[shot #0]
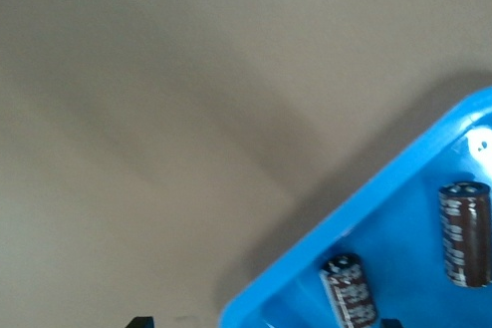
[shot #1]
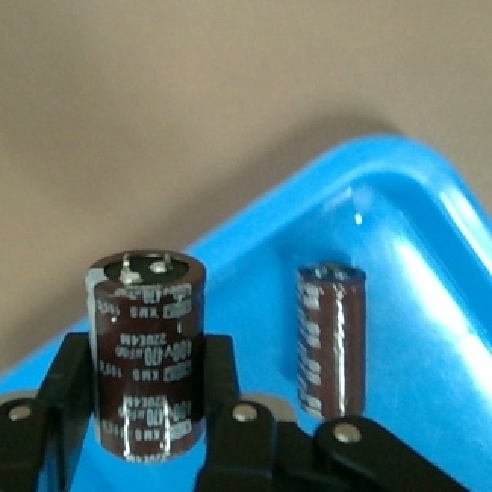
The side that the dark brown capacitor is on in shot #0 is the right.
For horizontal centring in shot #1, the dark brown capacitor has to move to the right.
